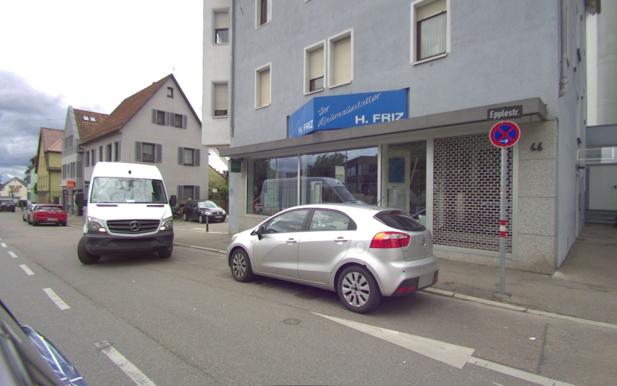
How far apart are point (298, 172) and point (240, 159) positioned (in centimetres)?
336

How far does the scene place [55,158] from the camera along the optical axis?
45106 millimetres

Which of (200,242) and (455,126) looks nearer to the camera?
(455,126)

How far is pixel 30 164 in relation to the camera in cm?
6147

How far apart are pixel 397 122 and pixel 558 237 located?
3.84 meters

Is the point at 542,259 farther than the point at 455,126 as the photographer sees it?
No

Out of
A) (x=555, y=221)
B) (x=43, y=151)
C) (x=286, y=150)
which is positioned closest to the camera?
(x=555, y=221)

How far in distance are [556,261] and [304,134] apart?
661 centimetres

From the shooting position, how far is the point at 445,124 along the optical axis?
674 cm

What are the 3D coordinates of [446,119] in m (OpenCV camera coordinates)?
(2.96, -1.46, 6.63)

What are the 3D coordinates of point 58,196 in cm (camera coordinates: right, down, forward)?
(-3460, 65, 4531)

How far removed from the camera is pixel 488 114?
5907 mm

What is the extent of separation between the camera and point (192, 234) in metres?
14.8

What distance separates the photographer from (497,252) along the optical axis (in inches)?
266

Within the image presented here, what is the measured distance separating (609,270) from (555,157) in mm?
2583

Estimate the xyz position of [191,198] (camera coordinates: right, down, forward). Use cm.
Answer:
(-974, 55, 2767)

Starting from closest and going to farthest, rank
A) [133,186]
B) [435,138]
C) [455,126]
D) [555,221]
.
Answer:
[555,221]
[455,126]
[435,138]
[133,186]

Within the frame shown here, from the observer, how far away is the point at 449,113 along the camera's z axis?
7.58 m

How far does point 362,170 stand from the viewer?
1391 cm

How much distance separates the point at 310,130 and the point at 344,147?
1.15 metres

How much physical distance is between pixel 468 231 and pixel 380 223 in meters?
4.07

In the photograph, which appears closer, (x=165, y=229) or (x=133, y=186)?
(x=165, y=229)

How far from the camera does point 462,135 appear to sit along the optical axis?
728 centimetres
